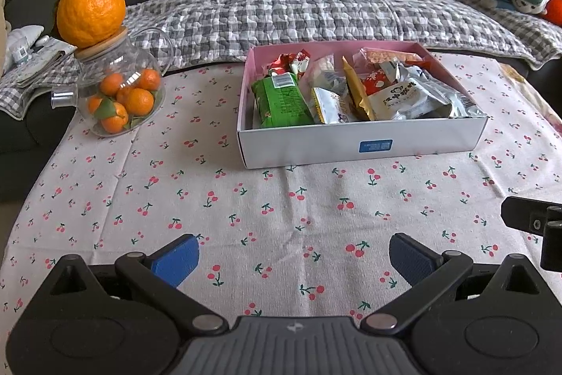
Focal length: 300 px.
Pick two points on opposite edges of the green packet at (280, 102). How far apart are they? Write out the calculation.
True span: about 4.5 cm
Edges: (258, 108), (302, 97)
Span in pixels = sqrt((302 - 258)^2 + (108 - 97)^2) = 45 px
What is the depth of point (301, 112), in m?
0.267
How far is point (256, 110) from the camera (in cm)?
34.4
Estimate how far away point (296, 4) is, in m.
0.442
